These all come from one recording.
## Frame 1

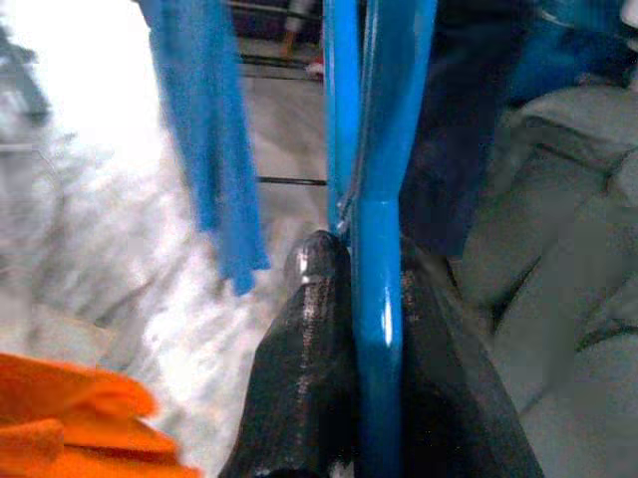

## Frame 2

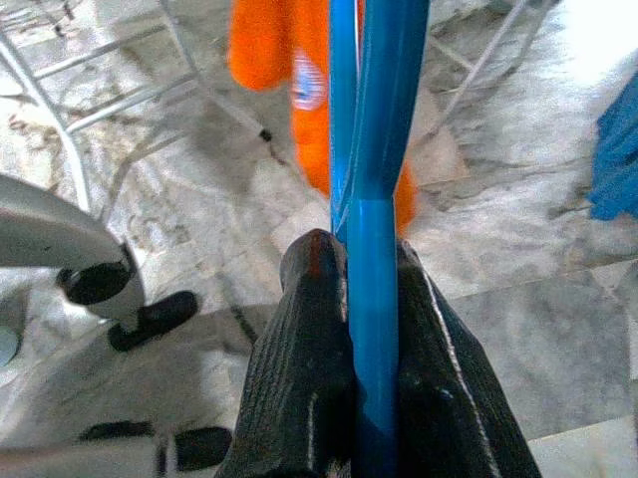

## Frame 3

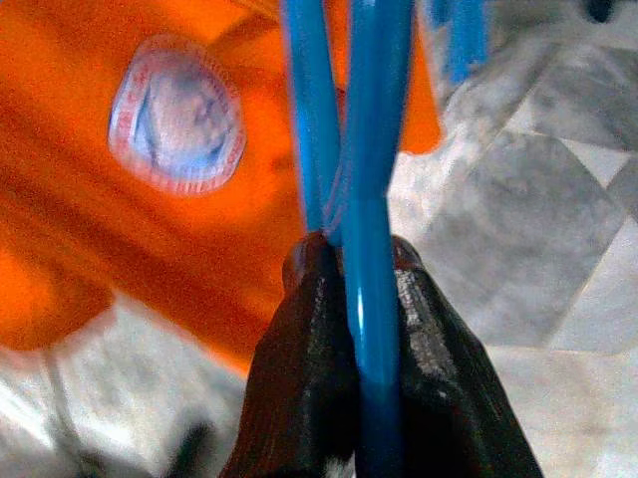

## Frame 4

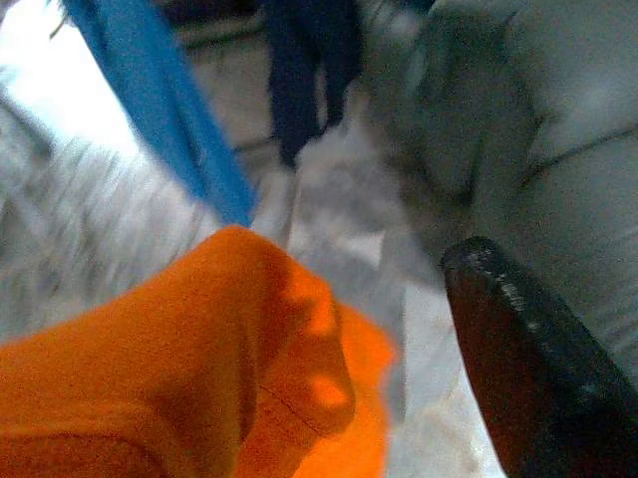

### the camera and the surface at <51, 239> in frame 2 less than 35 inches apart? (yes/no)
Yes

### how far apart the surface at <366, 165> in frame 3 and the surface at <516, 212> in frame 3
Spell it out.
Thirty-four inches

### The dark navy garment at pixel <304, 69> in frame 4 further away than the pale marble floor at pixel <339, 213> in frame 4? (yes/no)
No

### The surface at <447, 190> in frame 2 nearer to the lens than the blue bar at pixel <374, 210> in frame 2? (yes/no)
No

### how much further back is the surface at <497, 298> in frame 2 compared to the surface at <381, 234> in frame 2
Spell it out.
Thirty-two inches

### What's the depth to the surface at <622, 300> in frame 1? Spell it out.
Twenty-one inches

